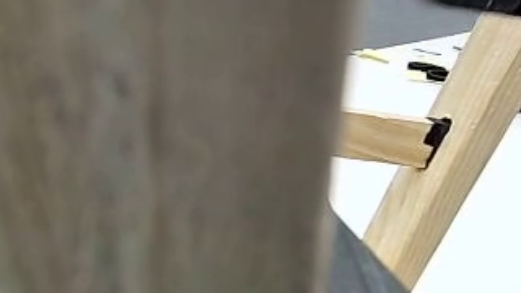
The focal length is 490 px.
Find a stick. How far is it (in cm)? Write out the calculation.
Pixel: (471, 87)
Edges: (439, 93), (503, 132)
Size in the image = sqrt((503 - 439)^2 + (132 - 93)^2) = 75 px
Actual size ≈ 2.9 cm
Depth = focal length * actual size / size in the image = 490 * 2.9 / 75 = 18.9 cm
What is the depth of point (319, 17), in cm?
4.0
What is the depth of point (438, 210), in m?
0.20
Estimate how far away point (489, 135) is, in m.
0.19
